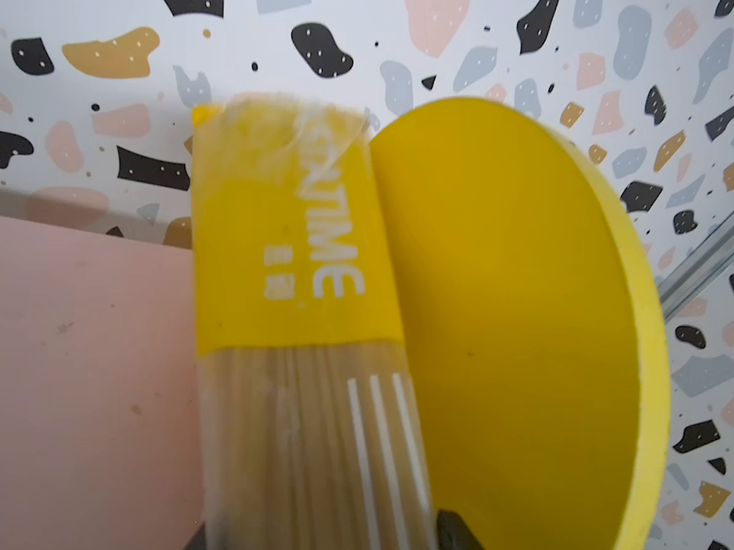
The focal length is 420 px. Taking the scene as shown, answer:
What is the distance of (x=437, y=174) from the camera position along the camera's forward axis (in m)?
0.143

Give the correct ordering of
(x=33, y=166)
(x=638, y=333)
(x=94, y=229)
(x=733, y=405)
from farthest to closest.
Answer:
(x=733, y=405) > (x=94, y=229) > (x=33, y=166) > (x=638, y=333)

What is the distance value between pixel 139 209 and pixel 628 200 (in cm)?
52.9

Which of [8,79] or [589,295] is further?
[8,79]

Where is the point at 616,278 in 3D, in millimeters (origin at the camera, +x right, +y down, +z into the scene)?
(52, 1, 92)

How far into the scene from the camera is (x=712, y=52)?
1.408 ft

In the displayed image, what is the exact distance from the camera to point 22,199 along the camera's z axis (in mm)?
303

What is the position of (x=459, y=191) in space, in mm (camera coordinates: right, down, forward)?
(28, -24, 134)

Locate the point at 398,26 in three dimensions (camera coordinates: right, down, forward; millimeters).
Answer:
(21, -172, 324)

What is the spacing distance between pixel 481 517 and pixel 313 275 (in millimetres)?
76

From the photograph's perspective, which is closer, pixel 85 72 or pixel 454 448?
pixel 454 448

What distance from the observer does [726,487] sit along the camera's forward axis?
53.9 cm

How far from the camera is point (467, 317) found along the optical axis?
125 mm

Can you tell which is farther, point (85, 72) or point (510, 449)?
point (85, 72)

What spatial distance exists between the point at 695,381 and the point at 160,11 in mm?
713

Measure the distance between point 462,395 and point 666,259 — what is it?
639mm

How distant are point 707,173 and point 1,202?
28.26 inches

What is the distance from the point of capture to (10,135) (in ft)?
0.908

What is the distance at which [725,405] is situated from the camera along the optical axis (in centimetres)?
55.3

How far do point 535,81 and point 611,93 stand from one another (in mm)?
88

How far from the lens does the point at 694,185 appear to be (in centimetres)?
53.7

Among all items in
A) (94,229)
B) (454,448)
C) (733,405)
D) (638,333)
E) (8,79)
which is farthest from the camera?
(733,405)

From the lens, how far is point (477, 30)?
0.346 meters
